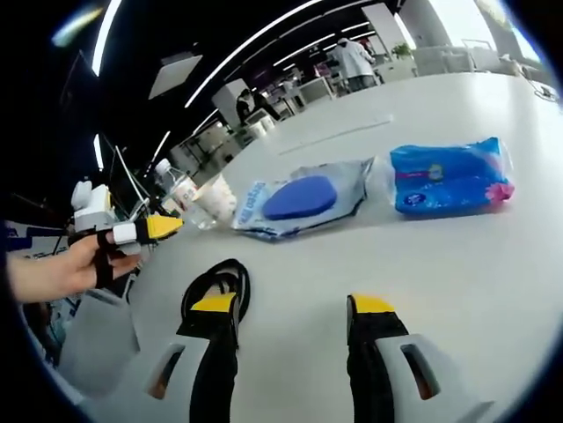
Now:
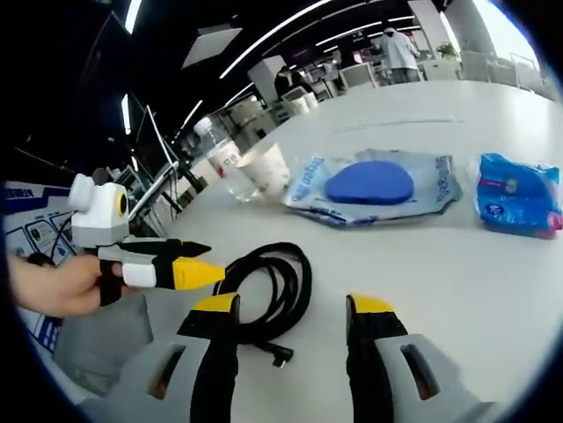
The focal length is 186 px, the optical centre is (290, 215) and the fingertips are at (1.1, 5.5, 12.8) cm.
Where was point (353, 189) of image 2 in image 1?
[285, 206]
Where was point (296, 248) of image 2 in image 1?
[238, 263]
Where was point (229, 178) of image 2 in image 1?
[189, 210]
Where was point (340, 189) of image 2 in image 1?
[275, 207]
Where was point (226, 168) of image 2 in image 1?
[185, 202]
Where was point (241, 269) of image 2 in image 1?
[201, 286]
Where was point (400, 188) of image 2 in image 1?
[323, 197]
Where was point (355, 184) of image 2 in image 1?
[287, 201]
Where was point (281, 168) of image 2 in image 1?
[228, 197]
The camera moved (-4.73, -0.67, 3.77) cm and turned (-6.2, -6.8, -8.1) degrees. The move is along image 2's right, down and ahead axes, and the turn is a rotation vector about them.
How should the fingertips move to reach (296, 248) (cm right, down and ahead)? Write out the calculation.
In image 1: (238, 263)
Lens distortion: too large to triangulate
Estimated depth ~ 17.8 cm
Right of the camera = (x - centre x) * depth / focal length = (296 - 290) * 17.8 / 186 = 0.6 cm
Down from the camera = (y - centre y) * depth / focal length = (248 - 215) * 17.8 / 186 = 3.2 cm
Offset = (right, down, depth) - fingertips = (0.6, 3.2, 17.8) - (1.1, 5.5, 12.8) = (-0.5, -2.3, 5.0) cm
Between the fingers? no
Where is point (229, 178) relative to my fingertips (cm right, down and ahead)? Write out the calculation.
In image 1: (189, 210)
Lens distortion: too large to triangulate
Estimated depth ~ 31.3 cm
Right of the camera ~ -10.9 cm
Down from the camera ~ -6.5 cm
Offset = (right, down, depth) - fingertips = (-10.9, -6.5, 31.3) - (1.1, 5.5, 12.8) = (-12.0, -12.0, 18.5) cm
Between the fingers? no
